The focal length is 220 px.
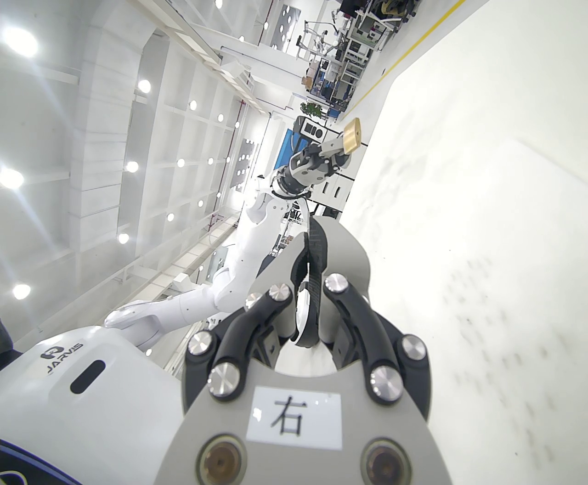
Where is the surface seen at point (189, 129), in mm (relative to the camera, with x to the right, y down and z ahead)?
(-2369, -2254, 4616)

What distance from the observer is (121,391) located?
14.13 inches

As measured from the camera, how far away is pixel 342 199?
2315mm

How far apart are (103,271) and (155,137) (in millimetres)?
2593

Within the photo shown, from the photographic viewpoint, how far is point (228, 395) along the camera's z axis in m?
0.05

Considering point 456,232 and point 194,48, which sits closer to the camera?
point 456,232

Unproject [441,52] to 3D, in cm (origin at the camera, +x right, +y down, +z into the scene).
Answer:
(25.4, -32.0, 36.1)

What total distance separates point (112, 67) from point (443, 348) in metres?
4.18

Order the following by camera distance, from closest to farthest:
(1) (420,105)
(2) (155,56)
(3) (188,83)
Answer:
(1) (420,105)
(2) (155,56)
(3) (188,83)

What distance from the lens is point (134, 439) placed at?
320 mm

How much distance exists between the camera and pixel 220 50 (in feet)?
14.32

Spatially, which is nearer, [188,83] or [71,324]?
[71,324]

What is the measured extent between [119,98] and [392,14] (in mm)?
4741

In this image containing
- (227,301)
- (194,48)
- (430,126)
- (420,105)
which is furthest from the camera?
(194,48)

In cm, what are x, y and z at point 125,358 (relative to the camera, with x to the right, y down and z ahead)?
(-35.1, 25.6, 40.9)

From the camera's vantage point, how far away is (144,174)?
3821 mm

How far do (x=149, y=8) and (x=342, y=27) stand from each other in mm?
3876

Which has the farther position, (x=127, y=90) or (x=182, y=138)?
(x=182, y=138)

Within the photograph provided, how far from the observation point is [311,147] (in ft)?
1.21

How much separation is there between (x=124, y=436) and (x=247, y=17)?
23.458ft

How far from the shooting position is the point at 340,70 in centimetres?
523.5

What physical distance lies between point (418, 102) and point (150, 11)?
412.7 centimetres

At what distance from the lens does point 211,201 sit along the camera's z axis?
6.48 meters
